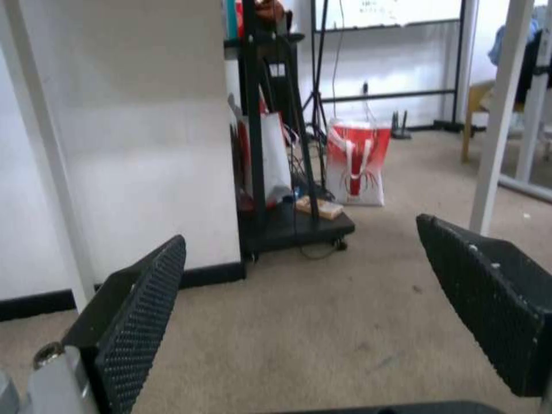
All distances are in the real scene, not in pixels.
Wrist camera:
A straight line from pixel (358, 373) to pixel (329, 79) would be 260cm long.
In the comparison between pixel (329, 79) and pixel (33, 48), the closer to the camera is pixel (33, 48).
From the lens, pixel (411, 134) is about 302cm away.
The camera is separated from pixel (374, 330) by 69cm.
